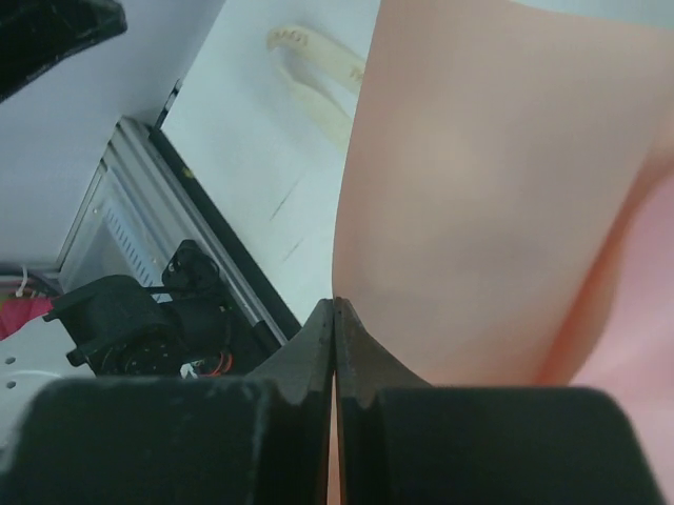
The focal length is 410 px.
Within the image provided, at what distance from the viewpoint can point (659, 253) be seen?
23.4 centimetres

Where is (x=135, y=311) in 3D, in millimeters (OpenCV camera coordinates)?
(-159, 42, 321)

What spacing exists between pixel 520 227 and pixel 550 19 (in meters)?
0.136

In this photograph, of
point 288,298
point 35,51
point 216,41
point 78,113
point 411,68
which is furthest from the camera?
point 78,113

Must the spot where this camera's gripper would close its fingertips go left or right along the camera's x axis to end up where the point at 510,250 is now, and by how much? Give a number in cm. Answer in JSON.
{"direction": "right", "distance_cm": 11.7}

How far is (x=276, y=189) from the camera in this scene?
0.396 metres

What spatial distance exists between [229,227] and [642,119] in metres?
0.357

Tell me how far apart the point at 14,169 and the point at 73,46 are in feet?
1.485

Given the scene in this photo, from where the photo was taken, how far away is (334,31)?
0.355m

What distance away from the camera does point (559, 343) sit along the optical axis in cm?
26.6

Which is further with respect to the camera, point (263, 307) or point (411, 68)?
point (263, 307)

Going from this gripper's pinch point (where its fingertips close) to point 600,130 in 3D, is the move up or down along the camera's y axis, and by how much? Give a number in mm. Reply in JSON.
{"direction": "up", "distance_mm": 96}

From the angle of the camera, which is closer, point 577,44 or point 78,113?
point 577,44

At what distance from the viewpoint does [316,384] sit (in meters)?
0.075

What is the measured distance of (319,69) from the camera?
36.3 centimetres

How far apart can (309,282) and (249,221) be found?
0.318ft

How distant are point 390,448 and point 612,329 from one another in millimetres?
273

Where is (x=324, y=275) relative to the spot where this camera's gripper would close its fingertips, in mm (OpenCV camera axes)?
(-10, -3, 217)

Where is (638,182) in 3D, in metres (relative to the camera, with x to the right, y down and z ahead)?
(0.179, -0.045, 0.242)

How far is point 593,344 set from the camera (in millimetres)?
253

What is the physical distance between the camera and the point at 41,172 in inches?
20.68

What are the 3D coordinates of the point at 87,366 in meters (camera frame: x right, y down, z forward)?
(-0.182, 0.079, 0.297)

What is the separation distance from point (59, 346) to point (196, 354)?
0.122m

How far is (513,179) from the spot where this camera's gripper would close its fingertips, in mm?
187

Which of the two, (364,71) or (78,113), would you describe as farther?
(78,113)

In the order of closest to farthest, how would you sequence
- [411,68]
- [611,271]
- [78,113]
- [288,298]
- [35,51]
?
[35,51] → [611,271] → [411,68] → [288,298] → [78,113]

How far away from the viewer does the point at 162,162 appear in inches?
19.87
